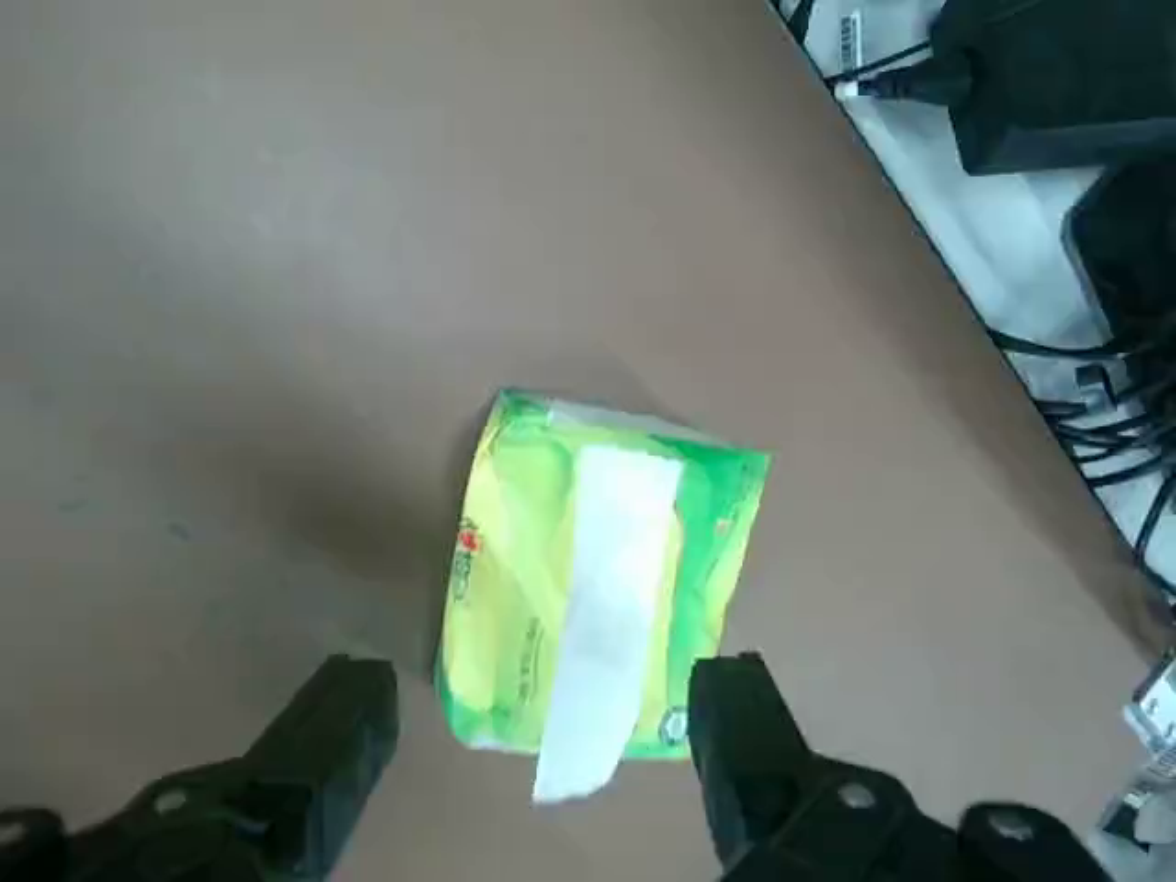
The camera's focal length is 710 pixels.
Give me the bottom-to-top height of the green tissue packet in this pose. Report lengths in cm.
6.1

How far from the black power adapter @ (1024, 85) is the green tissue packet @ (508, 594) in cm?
30.5

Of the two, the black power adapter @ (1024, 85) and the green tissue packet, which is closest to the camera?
green tissue packet

